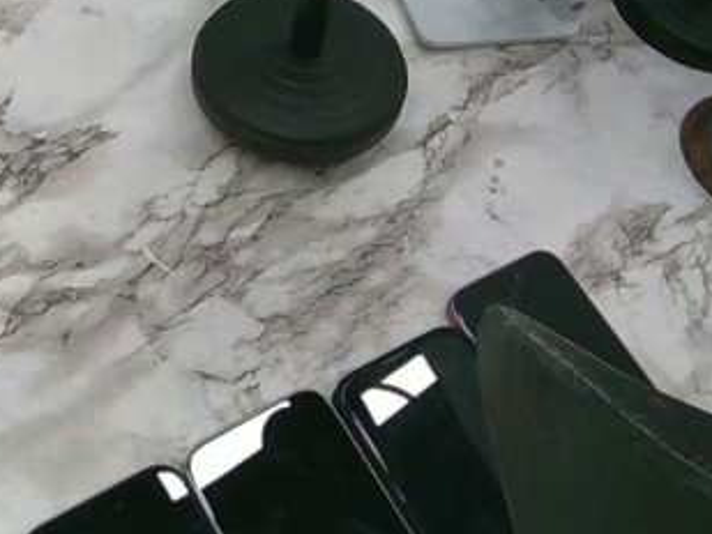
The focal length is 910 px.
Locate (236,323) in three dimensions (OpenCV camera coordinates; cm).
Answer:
(-5.6, 2.6, 41.5)

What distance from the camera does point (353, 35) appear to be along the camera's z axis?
1.566 ft

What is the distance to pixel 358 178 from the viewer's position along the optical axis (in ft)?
1.558

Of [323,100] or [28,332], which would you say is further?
[323,100]

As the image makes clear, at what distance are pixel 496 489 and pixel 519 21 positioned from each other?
293 mm

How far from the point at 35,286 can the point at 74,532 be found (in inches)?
4.42

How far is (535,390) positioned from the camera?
12.5 centimetres

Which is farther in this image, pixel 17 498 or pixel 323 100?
pixel 323 100

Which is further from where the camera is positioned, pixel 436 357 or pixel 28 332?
pixel 436 357

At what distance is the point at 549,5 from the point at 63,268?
348mm

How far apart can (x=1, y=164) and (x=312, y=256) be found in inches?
6.20

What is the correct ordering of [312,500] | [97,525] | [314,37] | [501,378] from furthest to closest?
[314,37]
[312,500]
[97,525]
[501,378]

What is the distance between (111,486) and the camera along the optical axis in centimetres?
36.4

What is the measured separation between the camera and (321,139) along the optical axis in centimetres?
44.5

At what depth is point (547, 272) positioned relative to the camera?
1.533 ft

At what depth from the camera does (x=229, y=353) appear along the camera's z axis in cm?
40.7

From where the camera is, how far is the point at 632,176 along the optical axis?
0.531 metres

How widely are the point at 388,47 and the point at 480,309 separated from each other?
0.148m

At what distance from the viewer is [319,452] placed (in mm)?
388

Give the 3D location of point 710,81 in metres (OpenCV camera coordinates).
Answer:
(0.222, -0.117, 0.589)

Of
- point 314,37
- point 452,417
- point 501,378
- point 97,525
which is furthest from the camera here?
point 314,37

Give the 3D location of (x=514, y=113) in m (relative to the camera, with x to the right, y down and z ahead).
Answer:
(0.090, -0.088, 0.529)

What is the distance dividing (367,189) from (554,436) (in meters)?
0.360
